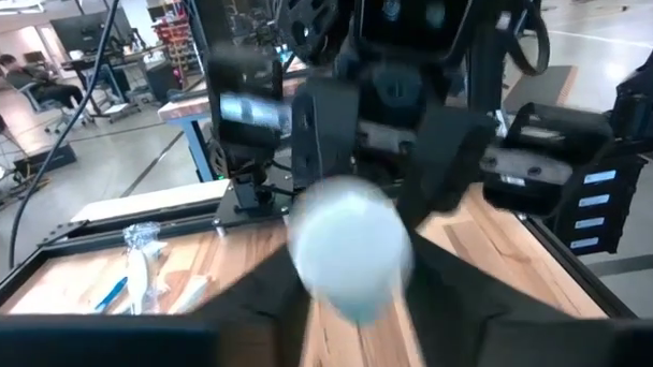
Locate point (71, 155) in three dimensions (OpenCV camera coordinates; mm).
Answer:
(-2813, -313, 3795)

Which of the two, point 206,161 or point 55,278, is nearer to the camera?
point 55,278

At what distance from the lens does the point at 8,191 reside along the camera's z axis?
319.2 cm

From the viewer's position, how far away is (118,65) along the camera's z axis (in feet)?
15.270

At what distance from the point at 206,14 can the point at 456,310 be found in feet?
1.491

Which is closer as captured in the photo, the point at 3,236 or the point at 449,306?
the point at 449,306

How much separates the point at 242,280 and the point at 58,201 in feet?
11.829

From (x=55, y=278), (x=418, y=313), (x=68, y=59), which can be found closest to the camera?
(x=418, y=313)

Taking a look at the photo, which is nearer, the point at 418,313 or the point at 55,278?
the point at 418,313

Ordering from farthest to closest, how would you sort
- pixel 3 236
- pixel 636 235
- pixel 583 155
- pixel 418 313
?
1. pixel 3 236
2. pixel 636 235
3. pixel 583 155
4. pixel 418 313

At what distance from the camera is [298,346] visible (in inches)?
3.06

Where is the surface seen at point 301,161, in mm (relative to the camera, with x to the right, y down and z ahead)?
(-12, -11, 172)

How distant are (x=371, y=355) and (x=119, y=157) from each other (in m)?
3.947

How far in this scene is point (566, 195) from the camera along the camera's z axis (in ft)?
0.540

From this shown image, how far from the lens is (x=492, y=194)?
0.188m

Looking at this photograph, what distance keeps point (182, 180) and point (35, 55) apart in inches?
122.28

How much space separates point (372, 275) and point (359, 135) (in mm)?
108

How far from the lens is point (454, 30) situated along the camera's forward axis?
0.506ft

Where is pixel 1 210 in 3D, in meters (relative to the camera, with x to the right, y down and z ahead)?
(-2.831, 0.240, 2.988)

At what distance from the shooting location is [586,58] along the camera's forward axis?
10.233 ft

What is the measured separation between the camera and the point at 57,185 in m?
3.234

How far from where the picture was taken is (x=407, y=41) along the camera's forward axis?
6.36 inches

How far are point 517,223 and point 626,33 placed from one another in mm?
4231
